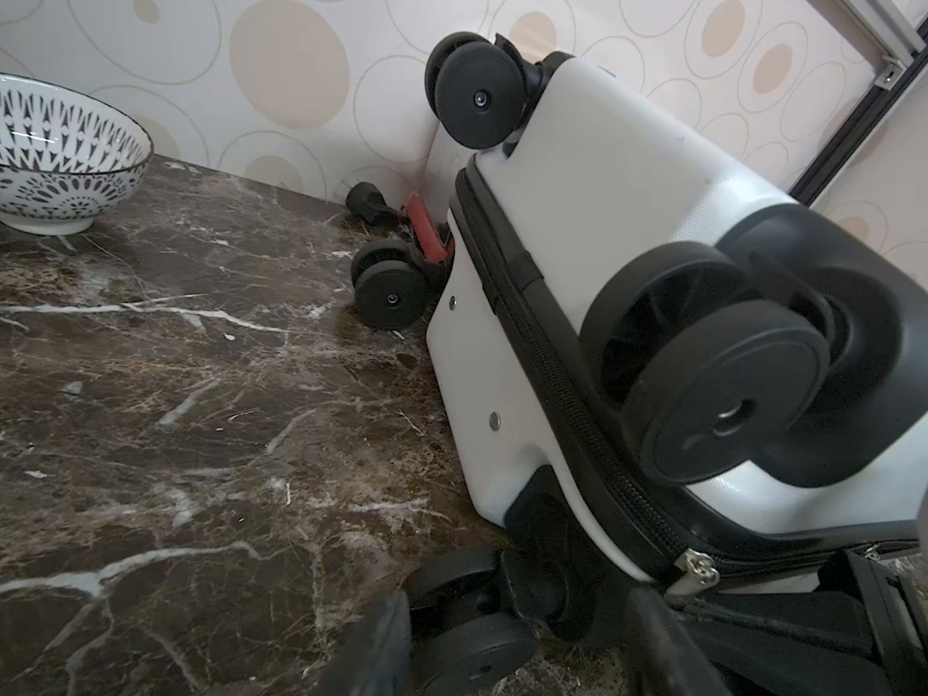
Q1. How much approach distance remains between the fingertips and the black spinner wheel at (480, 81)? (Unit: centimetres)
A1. Estimated 23.4 cm.

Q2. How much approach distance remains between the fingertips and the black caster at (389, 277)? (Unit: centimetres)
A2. Estimated 26.5 cm.

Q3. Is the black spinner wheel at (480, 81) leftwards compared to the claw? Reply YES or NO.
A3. YES

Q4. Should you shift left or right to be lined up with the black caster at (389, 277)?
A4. It's left for the black caster at (389, 277).

